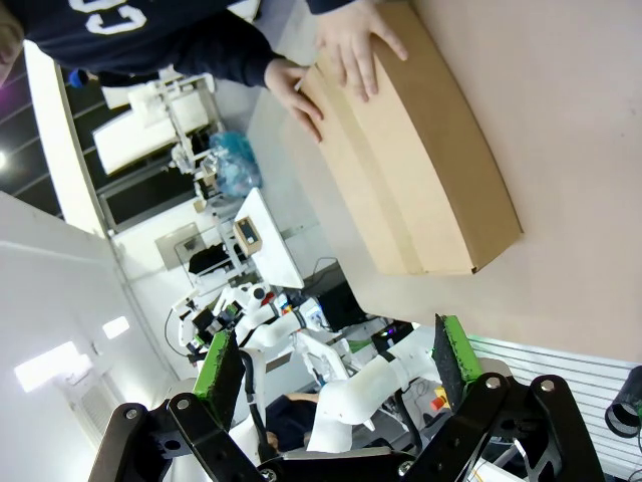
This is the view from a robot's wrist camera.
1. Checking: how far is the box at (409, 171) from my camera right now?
43.2 centimeters
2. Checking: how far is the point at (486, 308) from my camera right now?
57.1 centimeters
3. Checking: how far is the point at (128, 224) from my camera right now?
479.6 centimeters
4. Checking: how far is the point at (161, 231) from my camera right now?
500.2 centimeters
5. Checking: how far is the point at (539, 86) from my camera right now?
31.6 centimeters
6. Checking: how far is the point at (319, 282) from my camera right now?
217.5 centimeters
